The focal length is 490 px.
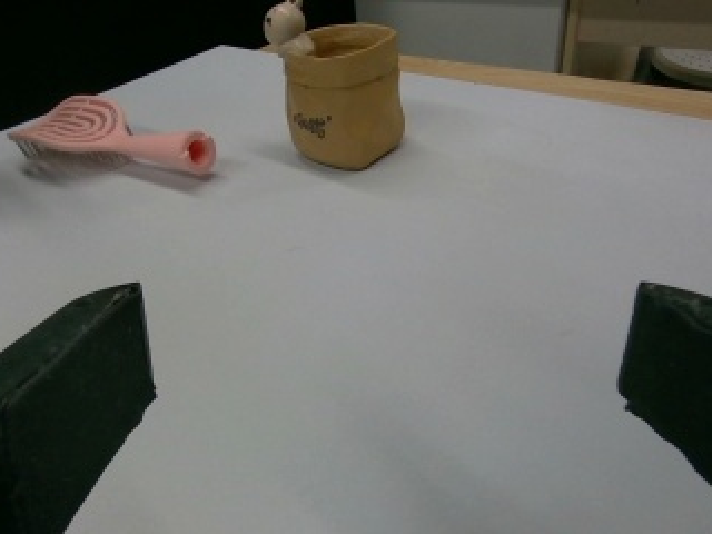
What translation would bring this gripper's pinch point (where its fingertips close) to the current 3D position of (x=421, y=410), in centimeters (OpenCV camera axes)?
(2.0, 4.8, 7.1)

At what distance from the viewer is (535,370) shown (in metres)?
0.191

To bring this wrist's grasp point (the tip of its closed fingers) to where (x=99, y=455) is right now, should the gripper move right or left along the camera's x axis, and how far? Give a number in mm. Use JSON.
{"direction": "left", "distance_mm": 46}

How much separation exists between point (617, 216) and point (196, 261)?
231 millimetres

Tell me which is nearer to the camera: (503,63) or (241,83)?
(241,83)

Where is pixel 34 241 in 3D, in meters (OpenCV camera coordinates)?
(-0.220, -0.018, 0.321)

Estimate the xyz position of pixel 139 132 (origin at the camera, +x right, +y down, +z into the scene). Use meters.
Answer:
(-0.207, -0.128, 0.452)

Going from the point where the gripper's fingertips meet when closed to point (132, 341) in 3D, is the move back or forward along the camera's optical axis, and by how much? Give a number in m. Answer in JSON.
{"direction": "back", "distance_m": 0.030}

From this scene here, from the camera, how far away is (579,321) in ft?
0.679

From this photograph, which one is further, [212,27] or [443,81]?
[212,27]

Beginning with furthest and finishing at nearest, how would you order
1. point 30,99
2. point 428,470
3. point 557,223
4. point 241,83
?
point 30,99 → point 241,83 → point 557,223 → point 428,470

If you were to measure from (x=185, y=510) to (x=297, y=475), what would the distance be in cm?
4.0

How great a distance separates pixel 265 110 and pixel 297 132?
12.8 centimetres

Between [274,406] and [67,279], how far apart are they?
0.564ft

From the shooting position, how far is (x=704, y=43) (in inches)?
46.11

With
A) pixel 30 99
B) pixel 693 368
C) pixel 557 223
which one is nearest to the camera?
pixel 693 368

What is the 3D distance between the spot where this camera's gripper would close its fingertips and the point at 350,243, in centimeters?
16.0

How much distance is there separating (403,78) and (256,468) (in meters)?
0.388

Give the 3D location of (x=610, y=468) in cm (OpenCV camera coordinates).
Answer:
(8.2, 6.5, 15.8)

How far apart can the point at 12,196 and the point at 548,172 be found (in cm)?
40.6

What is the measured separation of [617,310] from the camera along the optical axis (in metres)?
0.208

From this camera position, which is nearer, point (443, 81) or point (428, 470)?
point (428, 470)

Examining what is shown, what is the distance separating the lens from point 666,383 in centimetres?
7.5

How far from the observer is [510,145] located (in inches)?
13.07

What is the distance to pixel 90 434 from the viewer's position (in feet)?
0.236

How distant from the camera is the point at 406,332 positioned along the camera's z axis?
0.215 m

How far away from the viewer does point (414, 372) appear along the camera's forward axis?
0.198 metres
